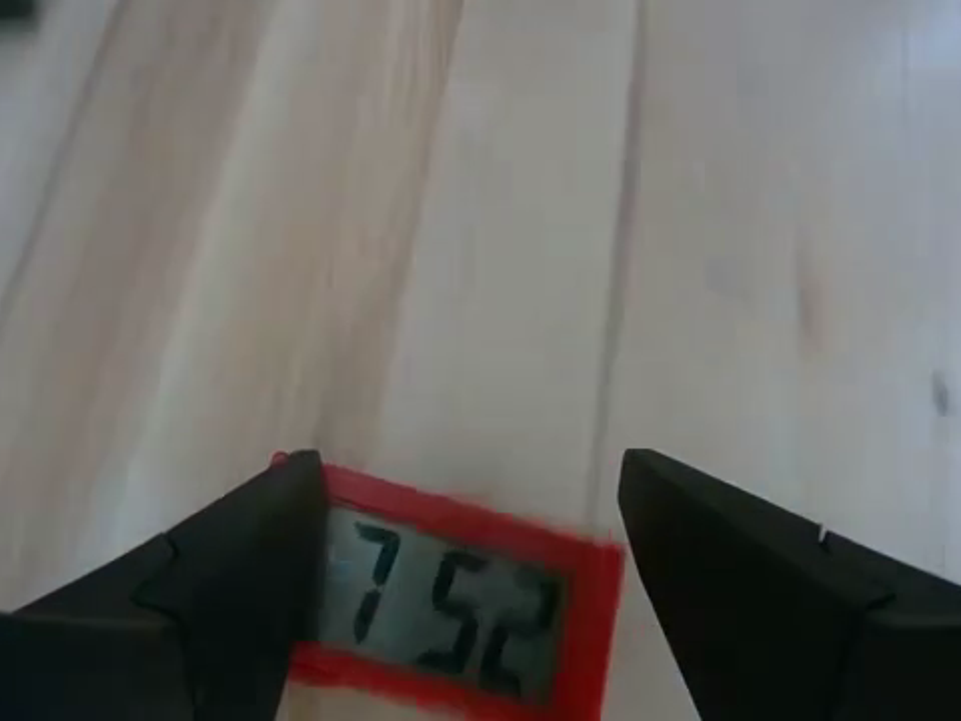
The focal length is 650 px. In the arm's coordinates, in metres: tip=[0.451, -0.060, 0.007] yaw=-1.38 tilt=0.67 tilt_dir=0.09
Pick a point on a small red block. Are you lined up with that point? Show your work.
Small red block: pixel (457, 605)
Spot straight below the gripper: (466, 492)
Error right in the picture: about -0.005 m
Error up in the picture: about -0.020 m
Picture right, in the arm's axes = (cos(yaw), sin(yaw)) = (cos(-1.38), sin(-1.38)) = (0.190, -0.982)
Picture up, in the arm's axes = (-sin(yaw), cos(yaw)) = (0.982, 0.190)
Move = error right * picture right + error up * picture up = -0.005 * (0.190, -0.982) + (-0.020) * (0.982, 0.190) = (-0.021, 0.001) m
Target = tip + move = (0.451, -0.060) + (-0.021, 0.001) = (0.430, -0.059) m
Length of the move = sqrt((-0.021)^2 + 0.001^2) = 0.021 m
Lined up (within 0.02 m)? 0.021 >= 0.02, so no
